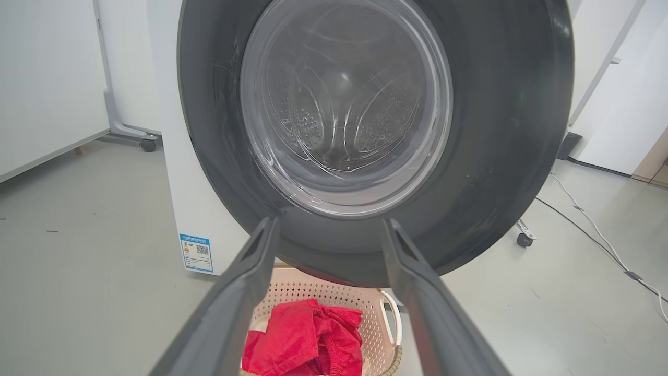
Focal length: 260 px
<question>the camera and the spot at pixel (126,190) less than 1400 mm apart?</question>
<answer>yes</answer>
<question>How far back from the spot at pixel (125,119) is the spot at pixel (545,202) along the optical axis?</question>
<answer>My estimate is 379 mm.</answer>
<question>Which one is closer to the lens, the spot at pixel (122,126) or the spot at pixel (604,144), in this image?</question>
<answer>The spot at pixel (122,126) is closer.</answer>
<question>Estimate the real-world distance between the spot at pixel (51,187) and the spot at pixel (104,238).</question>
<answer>Best guess: 277 mm.</answer>
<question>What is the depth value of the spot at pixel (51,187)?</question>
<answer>About 650 mm.</answer>
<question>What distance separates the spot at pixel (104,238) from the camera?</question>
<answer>The camera is 566 mm from the spot at pixel (104,238).</answer>
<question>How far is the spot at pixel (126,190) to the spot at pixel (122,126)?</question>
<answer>roughly 465 mm</answer>
